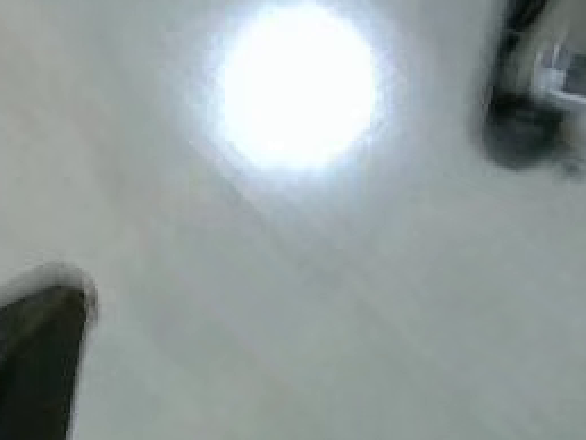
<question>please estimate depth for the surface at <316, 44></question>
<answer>It's roughly 22.7 in from the lens.</answer>
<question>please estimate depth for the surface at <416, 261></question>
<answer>It's roughly 23.8 in from the lens.</answer>
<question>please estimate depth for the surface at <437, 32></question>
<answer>It's roughly 22.5 in from the lens.</answer>
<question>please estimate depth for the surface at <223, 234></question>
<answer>It's roughly 23.8 in from the lens.</answer>
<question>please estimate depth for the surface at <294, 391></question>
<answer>It's roughly 24.6 in from the lens.</answer>
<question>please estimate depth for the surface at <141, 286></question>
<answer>It's roughly 24.1 in from the lens.</answer>
